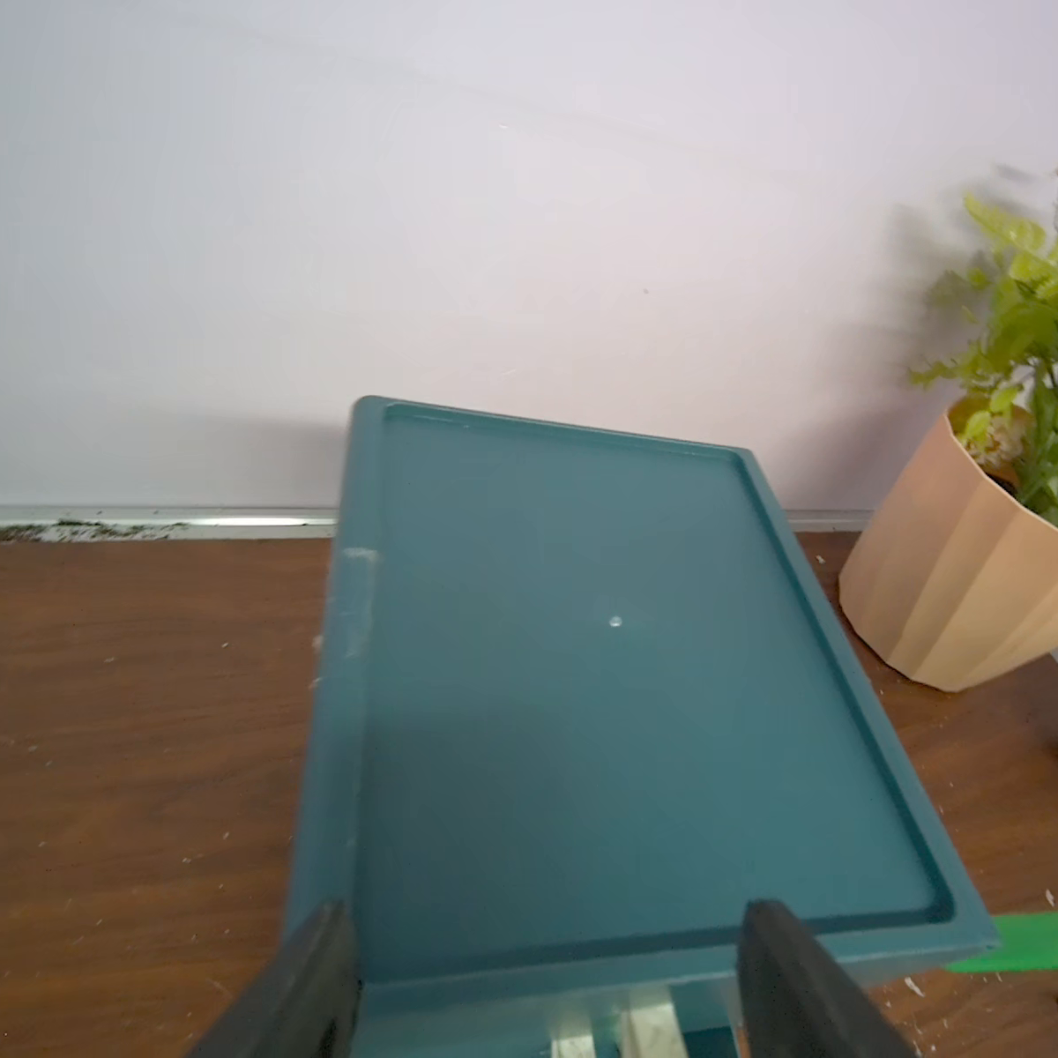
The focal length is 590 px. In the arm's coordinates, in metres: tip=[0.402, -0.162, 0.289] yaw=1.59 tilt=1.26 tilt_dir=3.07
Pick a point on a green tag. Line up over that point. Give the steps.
Green tag: pixel (1016, 942)
Going straight down, the gripper lands at: (487, 985)
Error right in the picture ≈ 0.165 m
Error up in the picture ≈ 0.021 m
Picture right, in the arm's axes = (cos(yaw), sin(yaw)) = (cos(1.59), sin(1.59)) = (-0.019, 1.000)
Picture up, in the arm's axes = (-sin(yaw), cos(yaw)) = (-1.000, -0.019)
Move = error right × picture right + error up × picture up = 0.165 × (-0.019, 1.000) + 0.021 × (-1.000, -0.019) = (-0.024, 0.165) m
New position = tip + move = (0.402, -0.162) + (-0.024, 0.165) = (0.378, 0.003) m
Length of the move = √((-0.024)² + 0.165²) = 0.167 m
Lined up before the move (within 0.02 m)? 0.167 ≥ 0.02, so no
